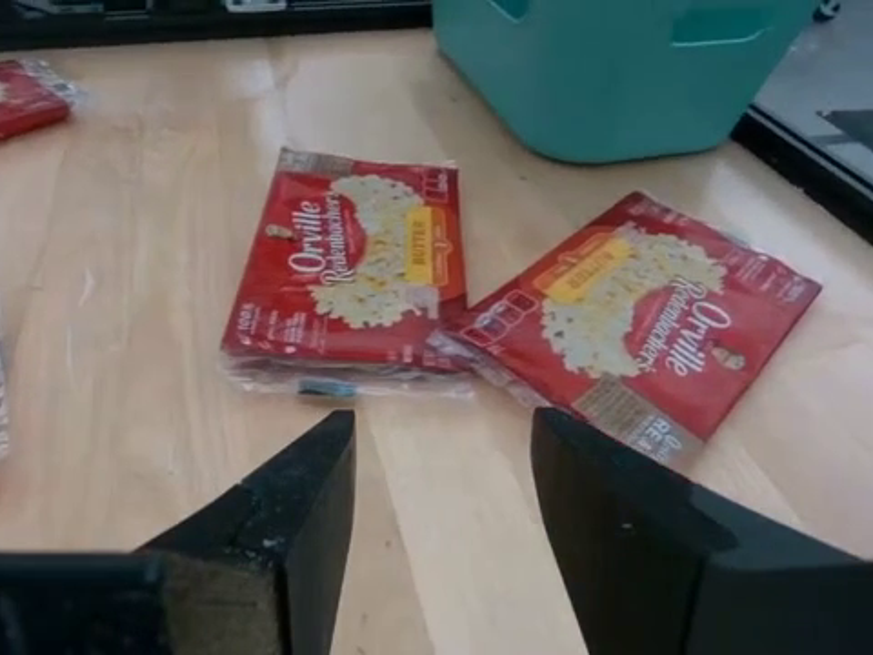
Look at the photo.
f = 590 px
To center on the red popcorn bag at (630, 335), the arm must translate right.
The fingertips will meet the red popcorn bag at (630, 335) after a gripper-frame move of 9.5 cm to the right, 3.5 cm down and 14.0 cm forward.
